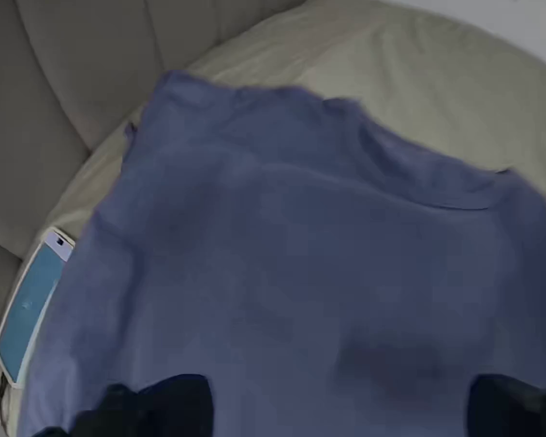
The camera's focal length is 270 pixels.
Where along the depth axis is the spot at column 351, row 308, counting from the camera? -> 6.3 in
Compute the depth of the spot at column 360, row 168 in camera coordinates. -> 8.3 in
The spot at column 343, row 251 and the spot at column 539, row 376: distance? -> 6.7 in
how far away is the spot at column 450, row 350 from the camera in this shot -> 5.2 in
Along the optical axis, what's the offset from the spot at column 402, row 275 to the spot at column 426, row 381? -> -1.5 in
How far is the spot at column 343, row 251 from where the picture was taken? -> 7.0 in
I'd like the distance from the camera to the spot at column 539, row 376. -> 3.9 in
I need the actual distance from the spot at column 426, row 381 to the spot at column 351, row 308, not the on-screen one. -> 2.6 in
